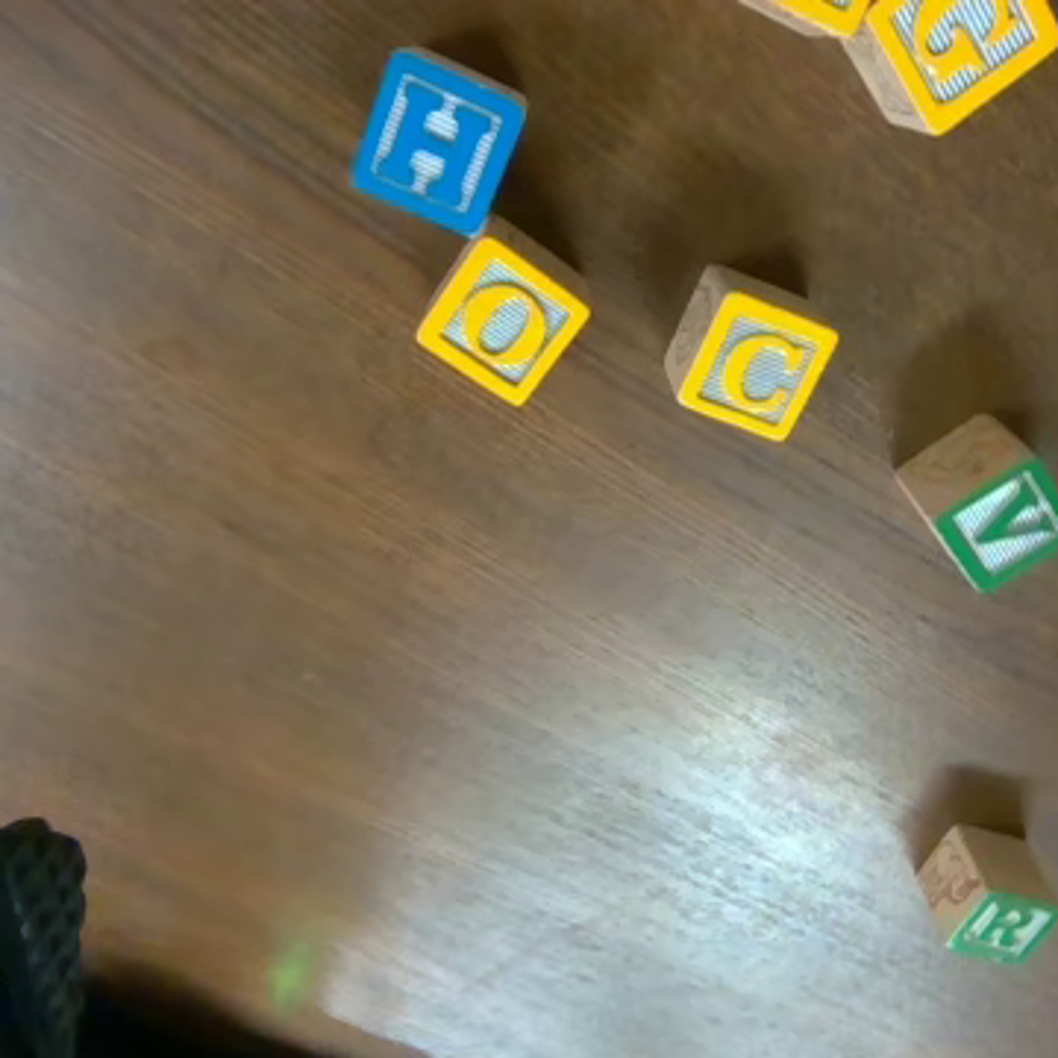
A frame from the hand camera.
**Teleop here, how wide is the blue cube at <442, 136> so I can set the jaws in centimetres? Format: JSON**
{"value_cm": 2.9}

